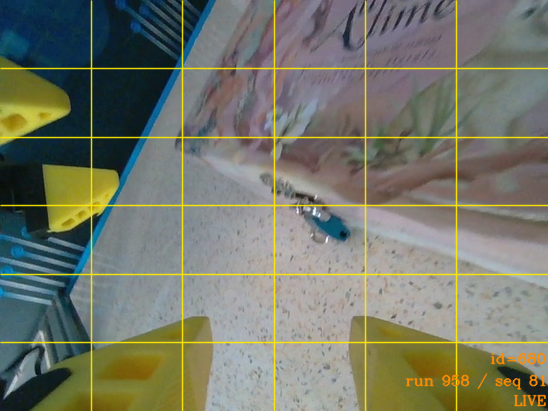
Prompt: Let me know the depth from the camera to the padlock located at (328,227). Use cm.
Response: 19.4

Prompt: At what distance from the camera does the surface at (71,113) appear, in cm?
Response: 59.9

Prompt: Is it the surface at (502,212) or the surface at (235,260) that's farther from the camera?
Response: surface at (235,260)

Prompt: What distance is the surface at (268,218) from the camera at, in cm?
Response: 27.5

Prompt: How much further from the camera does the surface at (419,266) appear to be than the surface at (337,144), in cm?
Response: 4.6

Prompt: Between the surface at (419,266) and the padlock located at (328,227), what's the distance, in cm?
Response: 5.3

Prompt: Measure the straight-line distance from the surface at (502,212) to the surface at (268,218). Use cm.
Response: 20.4

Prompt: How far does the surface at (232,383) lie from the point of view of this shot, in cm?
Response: 23.2

